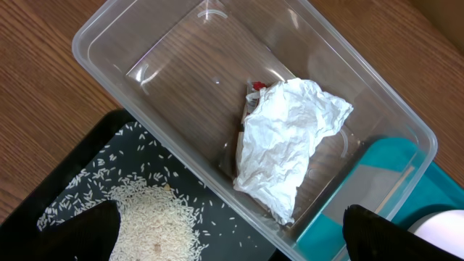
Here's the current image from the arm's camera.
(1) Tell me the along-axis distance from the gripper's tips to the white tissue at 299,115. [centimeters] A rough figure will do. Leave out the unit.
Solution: 18
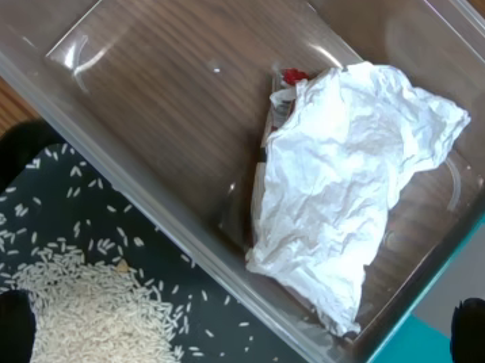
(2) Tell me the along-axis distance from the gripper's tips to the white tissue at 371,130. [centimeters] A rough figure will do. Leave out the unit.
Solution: 19
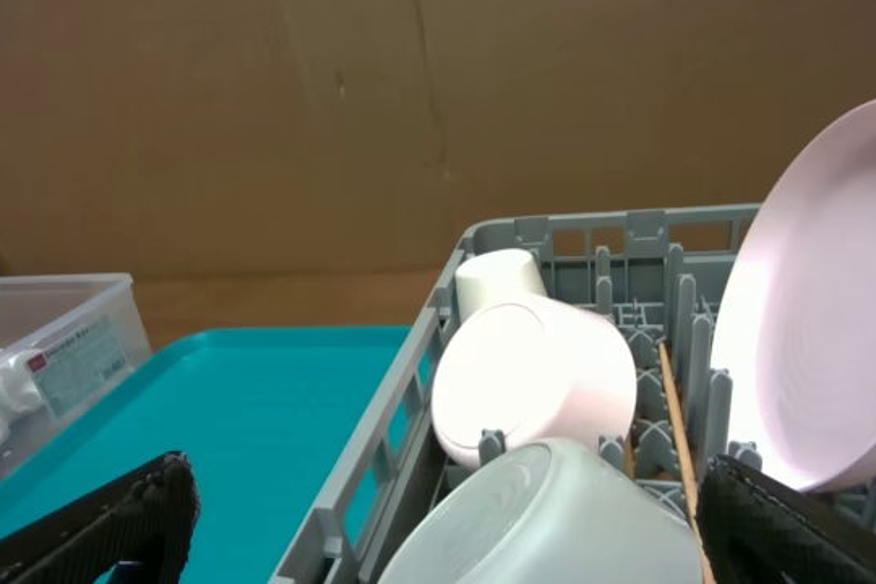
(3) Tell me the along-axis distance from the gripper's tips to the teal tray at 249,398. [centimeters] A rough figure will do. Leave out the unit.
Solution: 30
